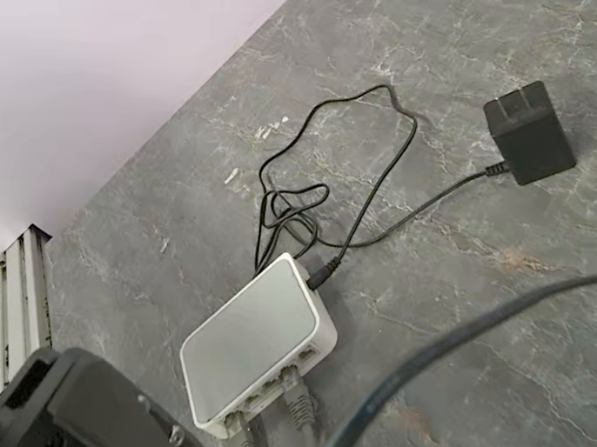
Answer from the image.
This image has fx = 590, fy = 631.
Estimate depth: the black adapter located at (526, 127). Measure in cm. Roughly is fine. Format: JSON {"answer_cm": 32}
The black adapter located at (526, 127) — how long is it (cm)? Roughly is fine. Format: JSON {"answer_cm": 5}
